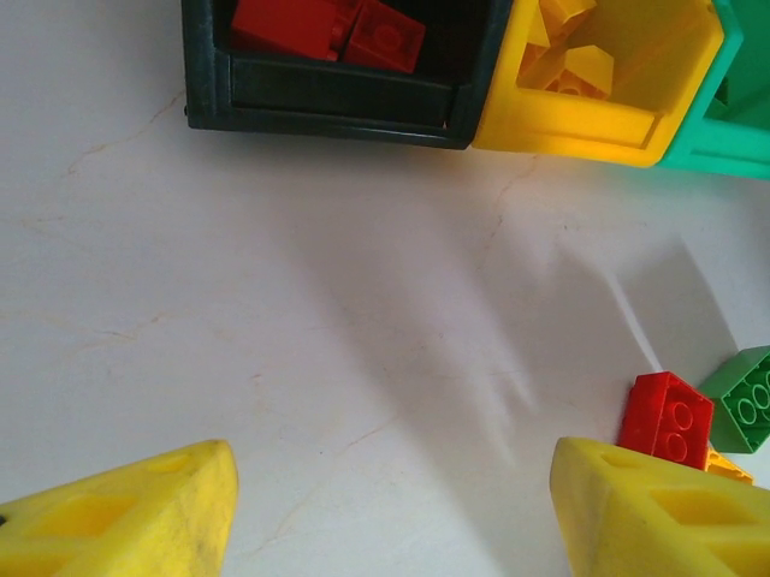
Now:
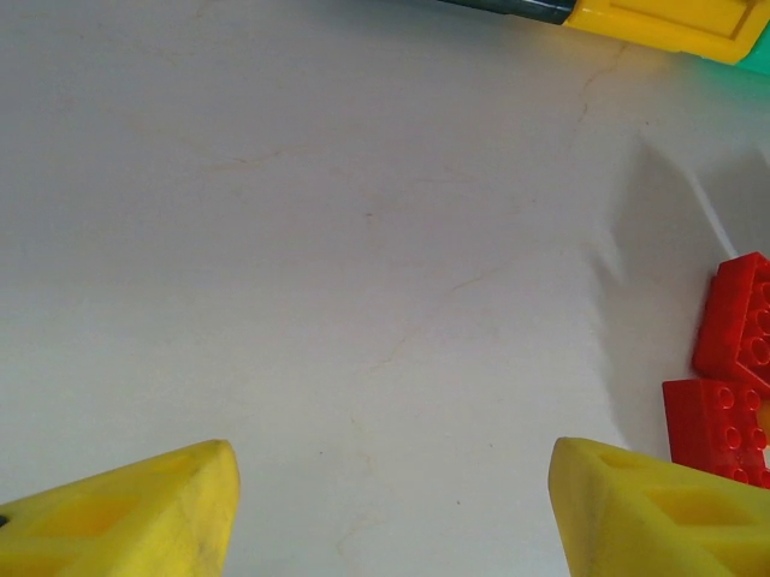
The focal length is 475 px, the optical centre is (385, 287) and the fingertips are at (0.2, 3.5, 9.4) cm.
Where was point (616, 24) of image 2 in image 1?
[521, 145]
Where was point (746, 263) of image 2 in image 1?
[659, 381]
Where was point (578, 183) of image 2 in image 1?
[489, 304]
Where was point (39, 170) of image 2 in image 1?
out of view
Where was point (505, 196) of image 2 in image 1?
[409, 331]
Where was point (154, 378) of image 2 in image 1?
out of view
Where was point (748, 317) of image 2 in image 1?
[659, 441]
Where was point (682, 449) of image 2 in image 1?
out of view
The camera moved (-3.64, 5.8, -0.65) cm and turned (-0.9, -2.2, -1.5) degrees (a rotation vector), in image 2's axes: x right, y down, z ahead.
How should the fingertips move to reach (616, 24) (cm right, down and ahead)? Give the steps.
In image 1: (521, 145)
Lens distortion: small
Without the rotation = (521, 145) rotated by (0.9, 2.2, 1.5) degrees = (546, 139)
Disparity in y = 139 - 24 = 115 px
Pixels from centre = 139 - 287 = -148 px
Depth = (focal length · move down - pixels from centre · move ahead) / disparity = (475 · 5.8 - (-148) · (-0.65)) / 115 = (2755 - 96.2) / 115 = 2658.8 / 115 = 23.1 cm
Right of the camera ≈ 11.4 cm
Down from the camera ≈ -13.0 cm
From the fingertips = (right, down, depth) - fingertips = (11.4, -13.0, 23.1) - (0.2, 3.5, 9.4) = (11.2, -16.5, 13.7) cm
Would closing now pinch that exact spot? no
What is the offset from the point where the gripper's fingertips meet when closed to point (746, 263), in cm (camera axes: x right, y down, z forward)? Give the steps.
In image 1: (659, 381)
Lens distortion: small
Without the rotation = (659, 381) rotated by (0.9, 2.2, 1.5) degrees = (680, 383)
Disparity in y = 383 - 263 = 120 px
Pixels from centre = 383 - 287 = 96 px
Depth = (focal length · move down - pixels from centre · move ahead) / disparity = (475 · 5.8 - 96 · (-0.65)) / 120 = (2755 - (-62.4)) / 120 = 2817.4 / 120 = 23.5 cm
Right of the camera ≈ 18.1 cm
Down from the camera ≈ -1.2 cm
From the fingertips = (right, down, depth) - fingertips = (18.1, -1.2, 23.5) - (0.2, 3.5, 9.4) = (17.9, -4.7, 14.1) cm
Would closing now pinch that exact spot? no
